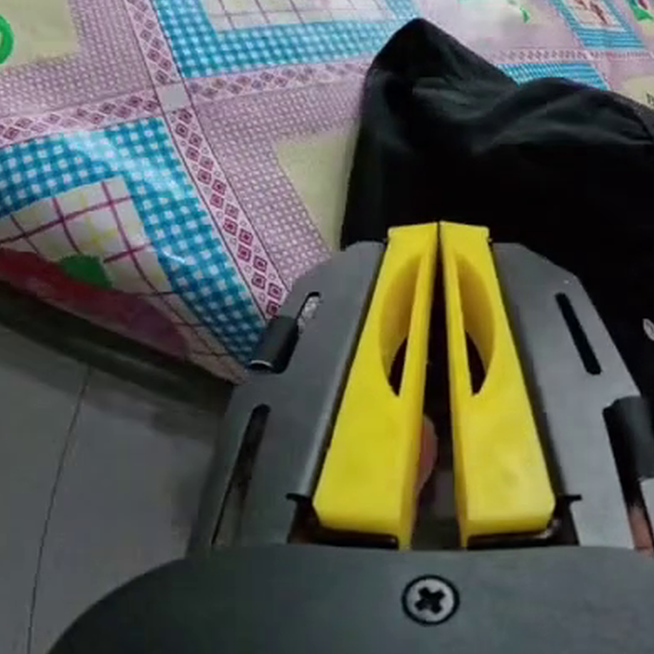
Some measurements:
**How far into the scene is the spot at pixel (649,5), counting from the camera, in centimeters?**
69.5 centimeters

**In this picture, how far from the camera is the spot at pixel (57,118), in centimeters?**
26.0 centimeters

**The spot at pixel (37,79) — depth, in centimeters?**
25.8 centimeters

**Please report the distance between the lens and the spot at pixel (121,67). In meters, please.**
0.280 meters

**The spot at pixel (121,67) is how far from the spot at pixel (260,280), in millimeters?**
173 millimeters

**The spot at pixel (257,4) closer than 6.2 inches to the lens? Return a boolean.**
false

